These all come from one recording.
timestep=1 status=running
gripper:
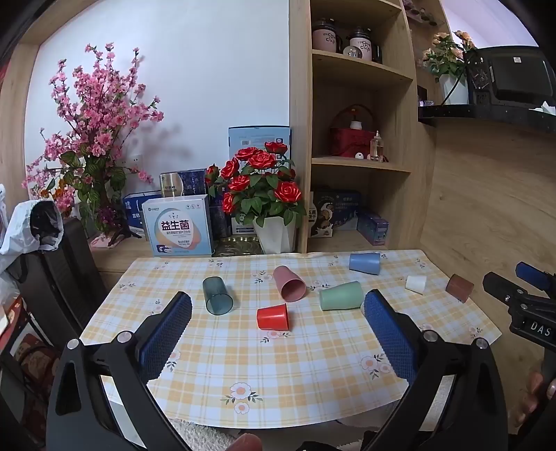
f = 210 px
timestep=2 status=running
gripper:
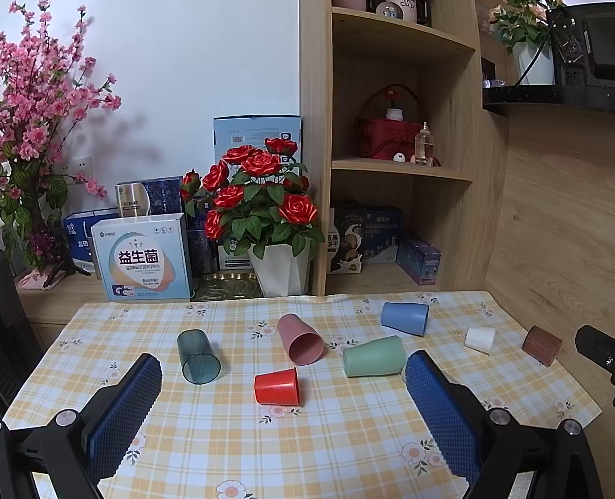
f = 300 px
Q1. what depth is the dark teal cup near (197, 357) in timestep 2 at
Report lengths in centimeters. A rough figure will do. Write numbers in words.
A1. forty-seven centimetres

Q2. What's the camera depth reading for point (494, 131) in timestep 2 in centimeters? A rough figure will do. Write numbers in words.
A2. sixty-nine centimetres

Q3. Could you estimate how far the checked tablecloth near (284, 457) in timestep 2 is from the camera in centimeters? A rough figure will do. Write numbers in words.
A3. thirty-six centimetres

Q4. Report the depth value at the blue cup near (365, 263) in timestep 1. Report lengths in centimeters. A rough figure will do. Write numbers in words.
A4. sixty-six centimetres

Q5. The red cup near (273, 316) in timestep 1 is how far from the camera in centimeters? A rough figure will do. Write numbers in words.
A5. forty-five centimetres

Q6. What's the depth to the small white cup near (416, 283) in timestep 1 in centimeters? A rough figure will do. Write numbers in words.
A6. fifty-five centimetres

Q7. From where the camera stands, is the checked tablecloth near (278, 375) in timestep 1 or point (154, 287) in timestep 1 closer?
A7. the checked tablecloth near (278, 375) in timestep 1

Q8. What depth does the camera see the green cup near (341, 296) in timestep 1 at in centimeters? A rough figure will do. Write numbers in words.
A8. fifty centimetres

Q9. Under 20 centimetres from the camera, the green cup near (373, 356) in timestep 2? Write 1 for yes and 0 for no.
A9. 0

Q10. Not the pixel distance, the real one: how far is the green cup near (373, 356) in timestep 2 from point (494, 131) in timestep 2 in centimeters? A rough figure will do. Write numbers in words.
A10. sixty-nine centimetres

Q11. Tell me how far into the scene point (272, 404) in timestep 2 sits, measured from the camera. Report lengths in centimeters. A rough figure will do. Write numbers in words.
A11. forty-four centimetres

